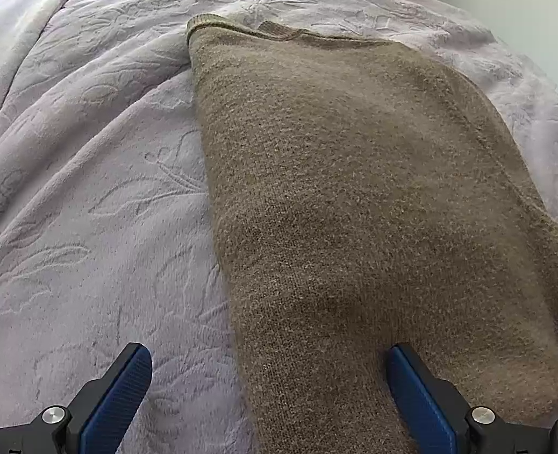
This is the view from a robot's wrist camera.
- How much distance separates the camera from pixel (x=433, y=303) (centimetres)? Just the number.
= 12.1
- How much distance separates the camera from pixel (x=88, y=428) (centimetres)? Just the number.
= 5.8
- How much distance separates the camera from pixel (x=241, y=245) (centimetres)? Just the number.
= 12.0
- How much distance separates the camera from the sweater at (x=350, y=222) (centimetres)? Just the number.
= 12.4
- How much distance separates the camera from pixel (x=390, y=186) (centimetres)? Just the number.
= 13.9
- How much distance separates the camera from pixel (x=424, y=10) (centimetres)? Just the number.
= 33.7
